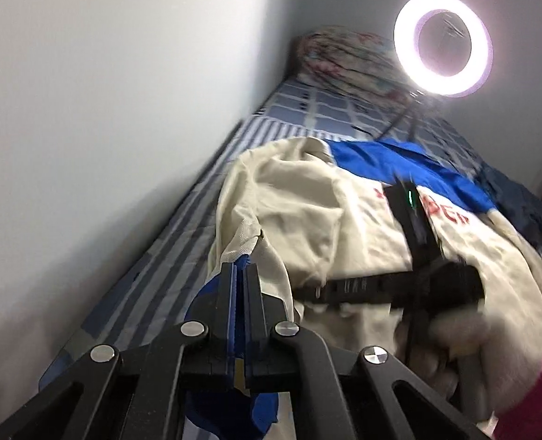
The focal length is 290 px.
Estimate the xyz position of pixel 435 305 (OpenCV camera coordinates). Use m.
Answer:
(0.135, 0.069, 0.197)

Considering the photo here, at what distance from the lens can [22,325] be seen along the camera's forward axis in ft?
0.53

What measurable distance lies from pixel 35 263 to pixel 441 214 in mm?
679

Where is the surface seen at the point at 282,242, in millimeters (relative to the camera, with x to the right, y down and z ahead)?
(14, 27, 348)

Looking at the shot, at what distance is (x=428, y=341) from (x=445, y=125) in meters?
1.79

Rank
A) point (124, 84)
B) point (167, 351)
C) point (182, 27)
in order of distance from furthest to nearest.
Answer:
point (182, 27) → point (124, 84) → point (167, 351)

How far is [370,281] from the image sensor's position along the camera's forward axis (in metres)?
0.23

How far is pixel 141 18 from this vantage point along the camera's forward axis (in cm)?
20.3

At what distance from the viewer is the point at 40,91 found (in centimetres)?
13.0

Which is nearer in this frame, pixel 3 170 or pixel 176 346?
pixel 176 346

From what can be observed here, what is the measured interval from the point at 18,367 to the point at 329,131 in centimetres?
89.8

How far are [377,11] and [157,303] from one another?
1.97 meters

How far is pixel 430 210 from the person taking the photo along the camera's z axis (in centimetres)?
55.5

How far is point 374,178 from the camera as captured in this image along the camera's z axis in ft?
2.07

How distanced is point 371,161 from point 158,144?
534 mm

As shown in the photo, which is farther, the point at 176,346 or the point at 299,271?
the point at 299,271

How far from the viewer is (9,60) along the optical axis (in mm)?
93

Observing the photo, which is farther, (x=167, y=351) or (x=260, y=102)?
(x=260, y=102)

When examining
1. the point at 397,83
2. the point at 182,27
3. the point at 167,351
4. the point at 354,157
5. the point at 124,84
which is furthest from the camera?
the point at 397,83

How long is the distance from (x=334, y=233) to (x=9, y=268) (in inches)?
14.19

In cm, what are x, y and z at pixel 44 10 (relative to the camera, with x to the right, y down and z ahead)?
(-13.9, -13.2, 9.9)

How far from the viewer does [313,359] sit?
0.214 feet

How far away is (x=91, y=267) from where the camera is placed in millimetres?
257
